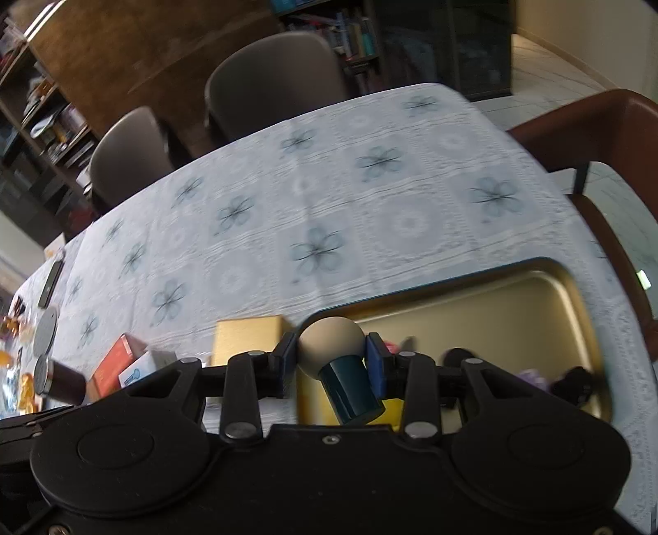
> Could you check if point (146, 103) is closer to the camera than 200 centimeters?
Yes
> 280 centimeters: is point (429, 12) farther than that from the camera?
No
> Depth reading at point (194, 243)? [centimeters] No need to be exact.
Approximately 49 centimeters
